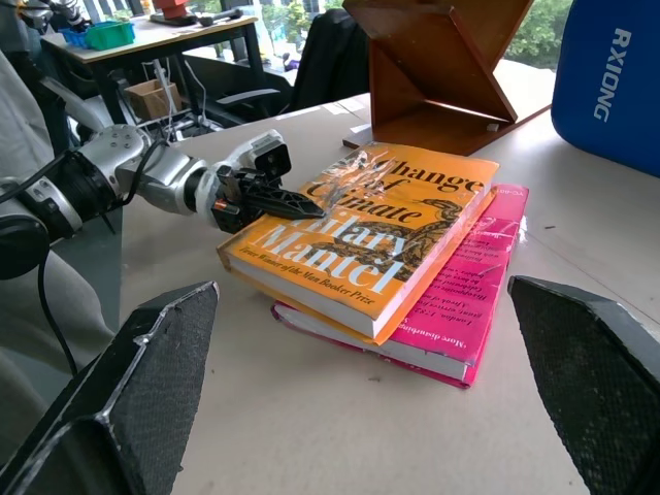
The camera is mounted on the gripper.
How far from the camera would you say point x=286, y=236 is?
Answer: 13.8 inches, roughly.
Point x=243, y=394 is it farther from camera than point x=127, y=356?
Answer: yes
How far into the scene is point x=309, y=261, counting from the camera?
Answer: 12.5 inches.
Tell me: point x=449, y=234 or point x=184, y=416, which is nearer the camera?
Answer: The closer one is point x=184, y=416.
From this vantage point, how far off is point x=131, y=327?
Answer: It's about 2.9 inches away.
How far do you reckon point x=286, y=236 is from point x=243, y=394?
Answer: approx 5.2 inches
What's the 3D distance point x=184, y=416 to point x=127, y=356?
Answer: It comes to 0.8 inches.
